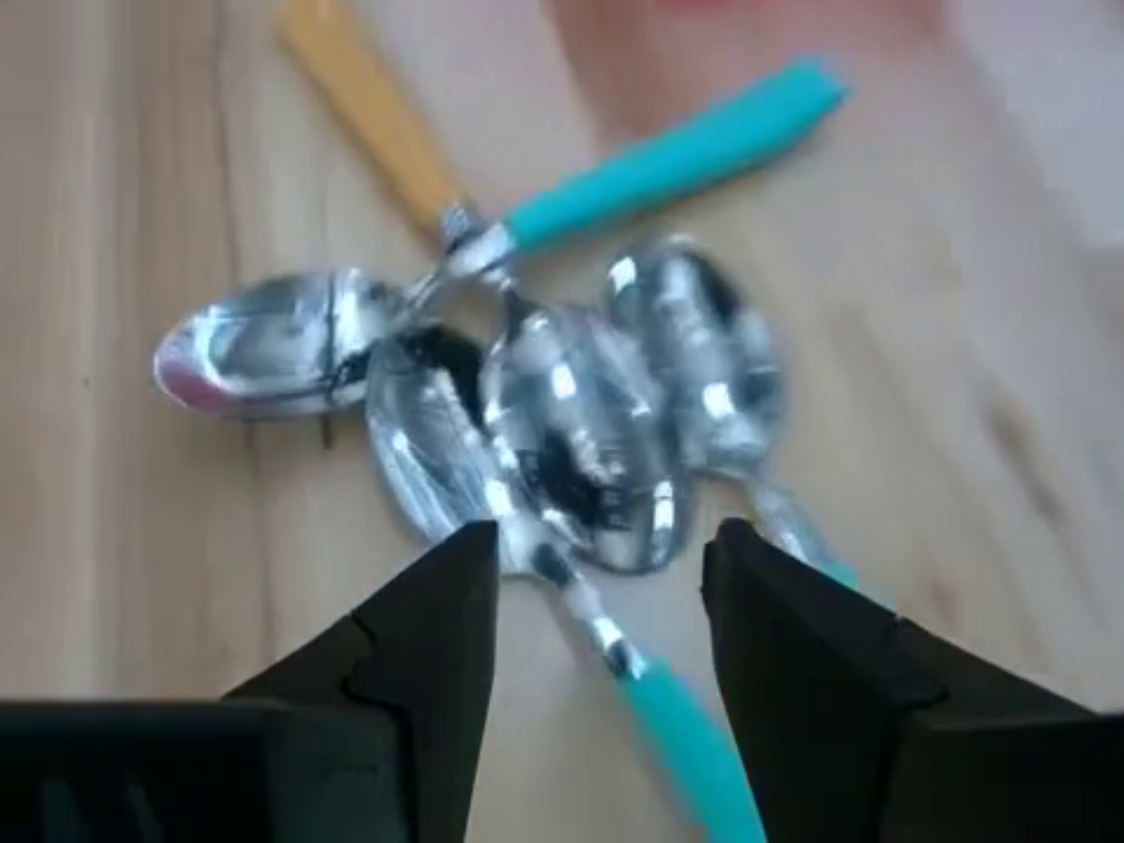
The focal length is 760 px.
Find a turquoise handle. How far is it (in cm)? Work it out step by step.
Position in the image: (750, 127)
Opposite edges: (664, 134), (692, 191)
Span in the image = √((692 − 664)² + (191 − 134)²) = 64 px
Physical span ≈ 1.7 cm
Distance from the camera = focal length × physical span / span in the image = 760 × 1.7 / 64 = 20.2 cm
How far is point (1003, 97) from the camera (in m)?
0.241
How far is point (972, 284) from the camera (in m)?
0.208
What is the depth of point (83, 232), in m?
0.188
